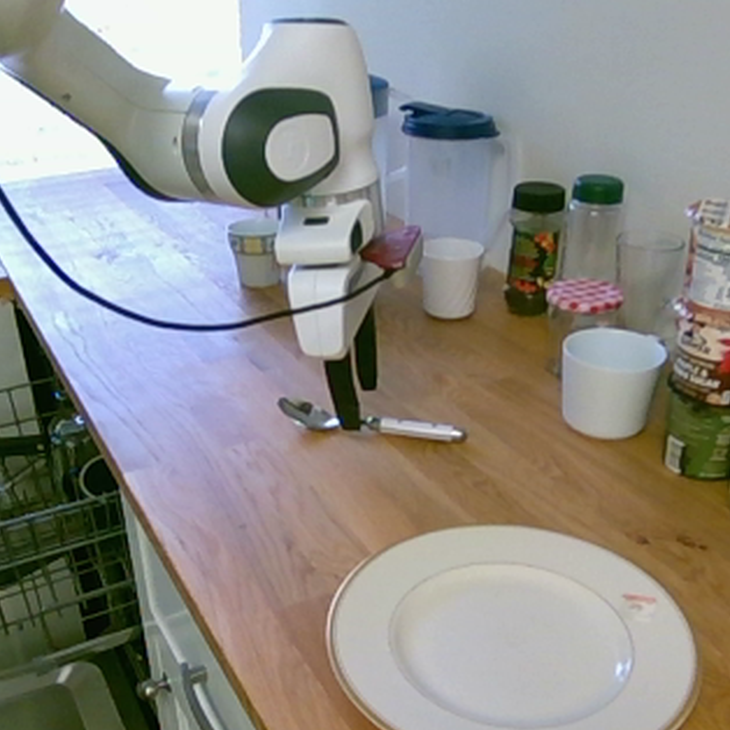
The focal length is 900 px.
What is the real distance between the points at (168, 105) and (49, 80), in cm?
8.8
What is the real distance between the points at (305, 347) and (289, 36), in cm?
23.8
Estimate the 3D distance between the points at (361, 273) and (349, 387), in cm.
10.4
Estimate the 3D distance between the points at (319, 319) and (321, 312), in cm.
0.6
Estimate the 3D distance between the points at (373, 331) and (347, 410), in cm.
10.0
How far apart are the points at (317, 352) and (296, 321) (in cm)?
3.1
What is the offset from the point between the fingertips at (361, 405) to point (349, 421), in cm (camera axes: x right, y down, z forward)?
-1.1, 1.9, -4.4
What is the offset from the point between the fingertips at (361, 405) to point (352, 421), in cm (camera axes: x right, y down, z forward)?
-0.9, 1.9, -4.5
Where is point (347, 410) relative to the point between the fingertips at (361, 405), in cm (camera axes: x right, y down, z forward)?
-1.3, 0.9, -5.3
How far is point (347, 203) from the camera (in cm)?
74.9
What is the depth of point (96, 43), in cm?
66.4
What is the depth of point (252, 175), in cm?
66.2
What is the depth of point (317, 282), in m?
0.735
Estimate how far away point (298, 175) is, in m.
0.682
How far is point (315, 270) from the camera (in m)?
0.738
